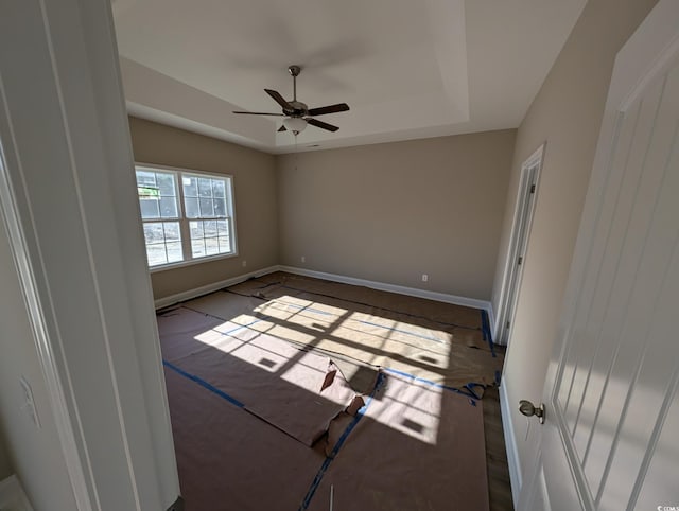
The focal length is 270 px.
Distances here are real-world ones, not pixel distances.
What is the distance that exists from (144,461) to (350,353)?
2.58 metres

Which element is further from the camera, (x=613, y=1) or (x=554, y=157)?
(x=554, y=157)

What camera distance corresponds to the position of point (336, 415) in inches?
82.4

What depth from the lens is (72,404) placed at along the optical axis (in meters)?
0.41

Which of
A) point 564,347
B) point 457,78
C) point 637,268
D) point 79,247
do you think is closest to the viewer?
point 79,247

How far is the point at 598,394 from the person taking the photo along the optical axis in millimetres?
625

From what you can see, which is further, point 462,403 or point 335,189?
point 335,189

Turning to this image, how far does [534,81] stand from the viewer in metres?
2.12

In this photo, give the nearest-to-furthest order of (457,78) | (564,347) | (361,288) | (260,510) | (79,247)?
(79,247) < (564,347) < (260,510) < (457,78) < (361,288)

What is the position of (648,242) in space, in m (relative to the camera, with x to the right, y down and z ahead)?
(0.63, -0.03, 0.54)

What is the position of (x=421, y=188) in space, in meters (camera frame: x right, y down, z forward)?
(1.31, -1.07, 4.23)

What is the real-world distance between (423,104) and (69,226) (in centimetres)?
394

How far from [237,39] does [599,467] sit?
328cm

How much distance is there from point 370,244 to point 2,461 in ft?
14.4

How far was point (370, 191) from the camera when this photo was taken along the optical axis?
4.67m

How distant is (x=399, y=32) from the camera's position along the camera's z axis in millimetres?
2182

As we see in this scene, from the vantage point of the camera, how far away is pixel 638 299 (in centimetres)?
54

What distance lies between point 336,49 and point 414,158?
2.15 m

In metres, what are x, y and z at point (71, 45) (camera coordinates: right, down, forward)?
(-0.35, -0.27, 0.35)

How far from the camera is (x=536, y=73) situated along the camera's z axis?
200 centimetres

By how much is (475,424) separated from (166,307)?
4.10 meters

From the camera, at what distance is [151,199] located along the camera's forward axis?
3.75 meters

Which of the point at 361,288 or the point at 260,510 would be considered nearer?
the point at 260,510
